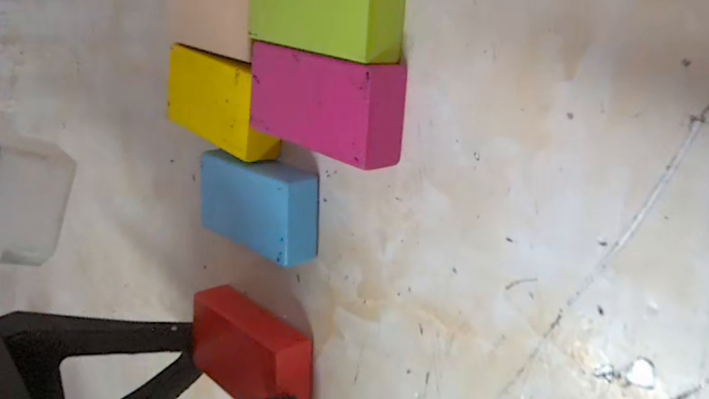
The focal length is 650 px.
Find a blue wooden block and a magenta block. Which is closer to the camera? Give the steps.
Blue wooden block: pixel (260, 202), depth ≈ 23.0 cm
Magenta block: pixel (332, 105), depth ≈ 19.8 cm
Compare the depths: 19.8 < 23.0
Closer to the camera: magenta block
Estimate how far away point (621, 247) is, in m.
0.152
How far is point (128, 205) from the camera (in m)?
0.341
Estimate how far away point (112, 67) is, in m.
0.342
